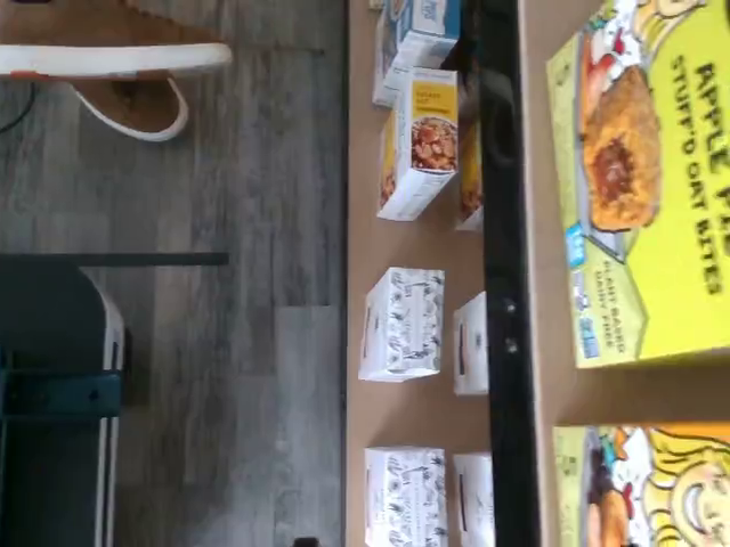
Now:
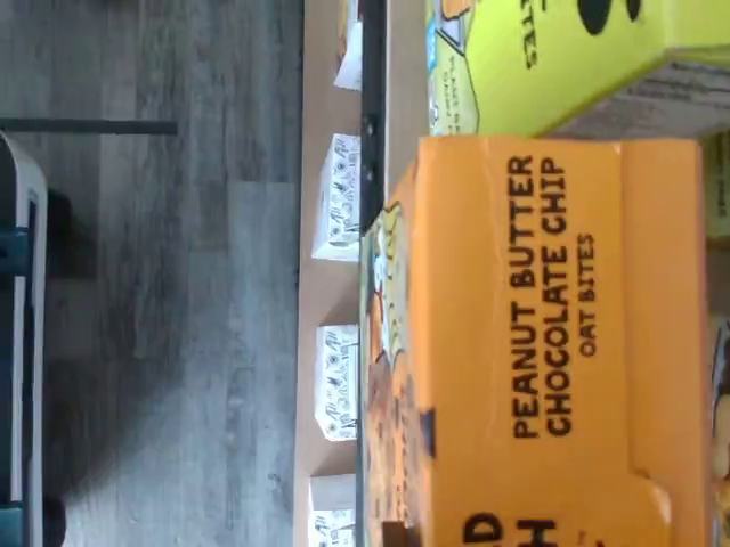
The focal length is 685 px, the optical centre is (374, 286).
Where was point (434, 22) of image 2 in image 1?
[579, 227]
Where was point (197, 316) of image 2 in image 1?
[246, 439]
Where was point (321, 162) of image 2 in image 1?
[368, 288]
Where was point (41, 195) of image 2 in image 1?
[120, 335]
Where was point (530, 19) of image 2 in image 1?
[712, 257]
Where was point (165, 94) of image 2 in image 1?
[217, 227]
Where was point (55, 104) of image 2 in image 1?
[114, 240]
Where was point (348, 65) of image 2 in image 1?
[394, 200]
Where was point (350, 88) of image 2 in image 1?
[394, 219]
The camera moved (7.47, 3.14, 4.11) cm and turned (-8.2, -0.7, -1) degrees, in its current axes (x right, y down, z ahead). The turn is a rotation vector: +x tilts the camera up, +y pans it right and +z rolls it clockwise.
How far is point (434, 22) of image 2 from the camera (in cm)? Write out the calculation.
Same point in image 1: (579, 227)
Lens distortion: small
Without the rotation = (579, 227) rotated by (8.2, 0.7, 1) degrees = (595, 130)
Shift in x = 595 - 434 = 161 px
Pixels from centre = 595 - 374 = 221 px
Depth = (focal length · move right - pixels from centre · move ahead) / shift = (685 · 7.47 - 221 · 4.11) / 161 = (5116.95 - 908.31) / 161 = 4208.64 / 161 = 26.1 cm
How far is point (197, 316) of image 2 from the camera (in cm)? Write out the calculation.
Same point in image 1: (246, 439)
Lens distortion: small
Without the rotation = (246, 439) rotated by (8.2, 0.7, 1) degrees = (255, 336)
Shift in x = 255 - 197 = 58 px
Pixels from centre = 255 - 374 = -119 px
Depth = (focal length · move right - pixels from centre · move ahead) / shift = (685 · 7.47 - (-119) · 4.11) / 58 = (5116.95 - (-489.09)) / 58 = 5606.04 / 58 = 96.7 cm
